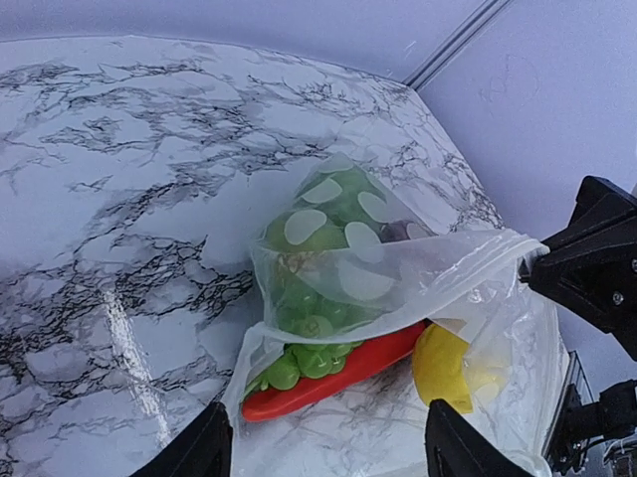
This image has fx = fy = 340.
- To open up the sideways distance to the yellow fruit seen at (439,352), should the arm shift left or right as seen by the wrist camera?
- Left
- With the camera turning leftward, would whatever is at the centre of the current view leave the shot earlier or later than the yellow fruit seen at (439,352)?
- Later
